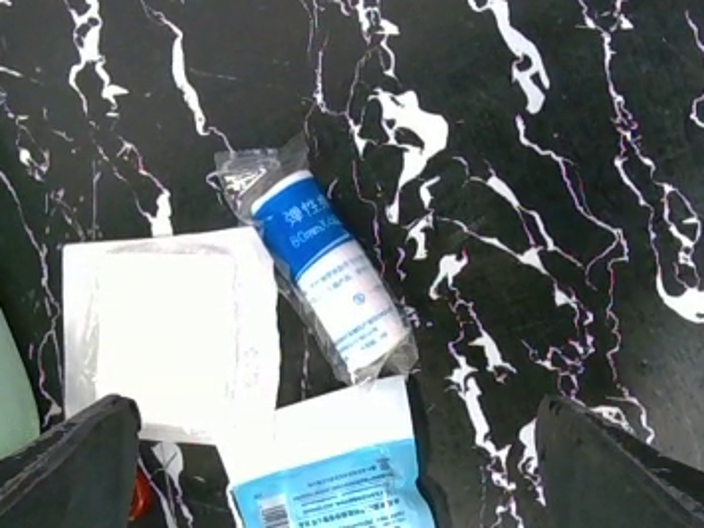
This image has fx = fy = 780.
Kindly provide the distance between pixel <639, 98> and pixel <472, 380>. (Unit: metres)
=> It's about 0.133 metres.
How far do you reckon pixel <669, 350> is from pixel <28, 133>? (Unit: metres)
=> 0.315 metres
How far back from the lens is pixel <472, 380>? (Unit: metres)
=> Looks like 0.329 metres.
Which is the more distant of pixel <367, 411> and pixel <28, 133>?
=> Pixel <28, 133> is further away.
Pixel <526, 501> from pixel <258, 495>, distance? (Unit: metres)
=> approx 0.118 metres
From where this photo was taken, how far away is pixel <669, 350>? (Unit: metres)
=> 0.310 metres or so.
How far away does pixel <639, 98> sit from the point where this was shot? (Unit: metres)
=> Pixel <639, 98> sits about 0.318 metres away.
